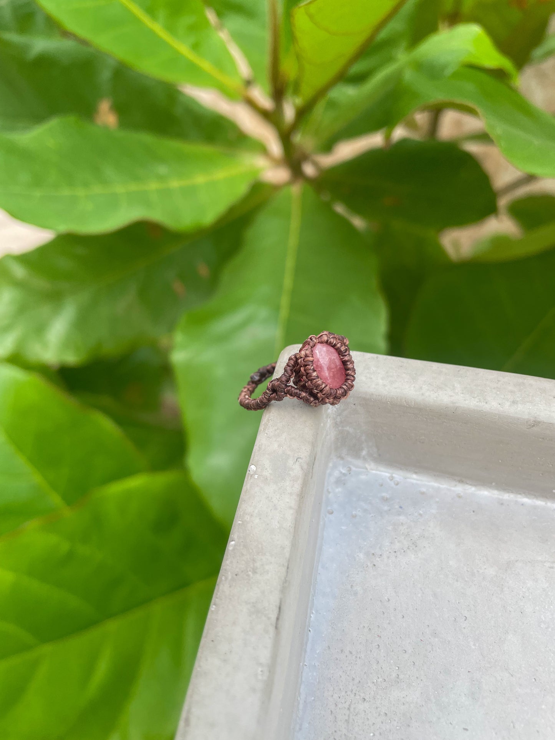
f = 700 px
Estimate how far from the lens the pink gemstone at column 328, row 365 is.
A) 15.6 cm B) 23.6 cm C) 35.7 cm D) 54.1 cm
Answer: A
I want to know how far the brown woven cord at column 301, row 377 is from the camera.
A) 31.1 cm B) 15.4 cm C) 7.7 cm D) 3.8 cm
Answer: B
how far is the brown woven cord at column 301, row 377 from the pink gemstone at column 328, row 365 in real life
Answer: 0.7 cm.
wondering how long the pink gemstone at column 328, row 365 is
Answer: 1.1 cm.
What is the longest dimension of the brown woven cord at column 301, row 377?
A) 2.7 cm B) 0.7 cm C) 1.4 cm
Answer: A
